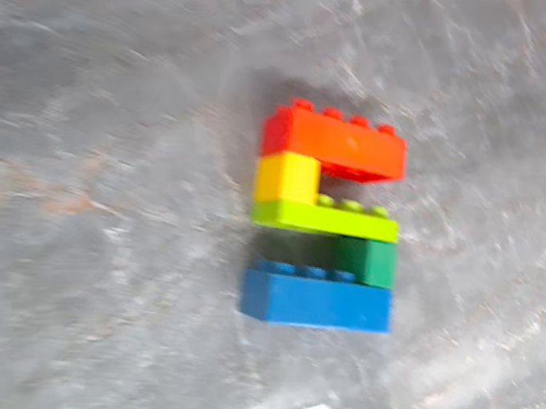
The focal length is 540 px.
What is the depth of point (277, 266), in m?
0.238
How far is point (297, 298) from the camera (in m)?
0.234
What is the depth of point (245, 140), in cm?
25.9
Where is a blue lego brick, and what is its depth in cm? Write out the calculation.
Position in the image: (288, 293)
Edges: (243, 288), (390, 308)
Apparent size = √((390 - 243)² + (308 - 288)²) = 148 px
True size ≈ 6.9 cm
Distance from the camera = focal length × true size / apparent size = 540 × 6.9 / 148 = 25.2 cm
